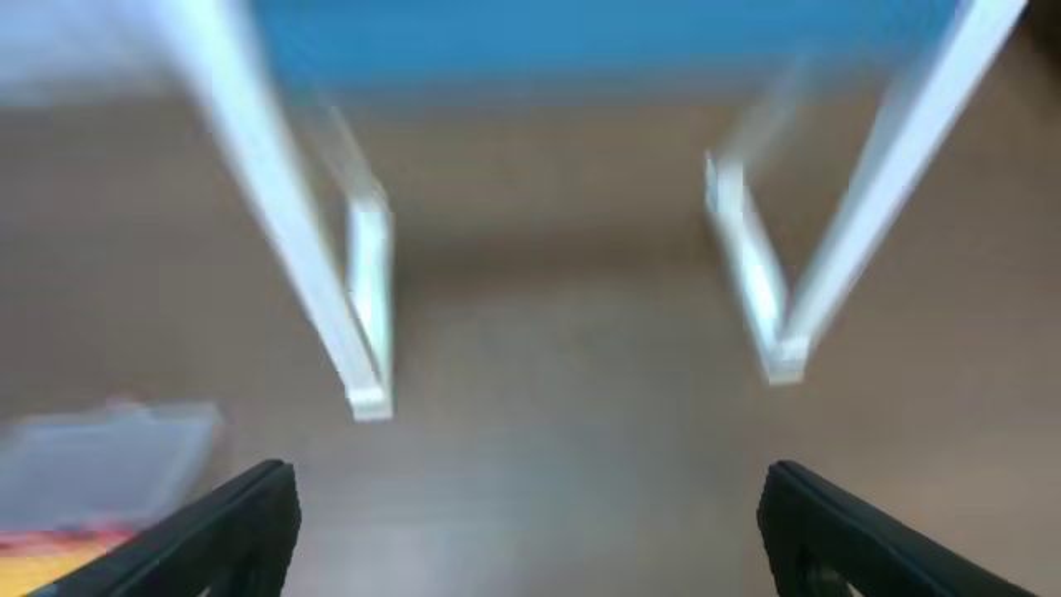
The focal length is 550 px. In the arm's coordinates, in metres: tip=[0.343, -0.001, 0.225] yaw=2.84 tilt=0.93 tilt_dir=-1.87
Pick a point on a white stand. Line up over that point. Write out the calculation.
White stand: pixel (930, 93)
Spot straight below the gripper: (526, 528)
Offset right in the image ~ 0.158 m
Offset up in the image ~ 0.157 m
Image right, in the arm's axes = (cos(yaw), sin(yaw)) = (cos(2.84), sin(2.84)) = (-0.955, 0.297)
Image up, in the arm's axes = (-sin(yaw), cos(yaw)) = (-0.297, -0.955)
Move = offset right * image right + offset up * image up = 0.158 * (-0.955, 0.297) + 0.157 * (-0.297, -0.955) = (-0.198, -0.103) m
New position = tip + move = (0.343, -0.001) + (-0.198, -0.103) = (0.145, -0.104) m
Distance to move = sqrt((-0.198)**2 + (-0.103)**2) = 0.223 m
Lined up already (within 0.02 m)? 0.223 >= 0.02, so no
